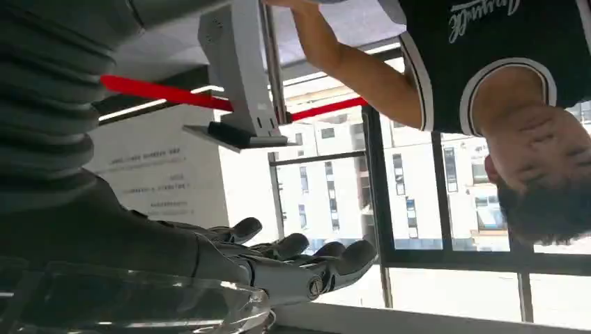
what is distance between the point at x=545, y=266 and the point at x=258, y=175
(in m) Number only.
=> 3.0
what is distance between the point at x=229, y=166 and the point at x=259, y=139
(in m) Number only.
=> 1.9
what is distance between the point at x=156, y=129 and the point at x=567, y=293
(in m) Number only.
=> 4.3
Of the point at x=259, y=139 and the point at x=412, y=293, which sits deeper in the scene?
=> point at x=412, y=293
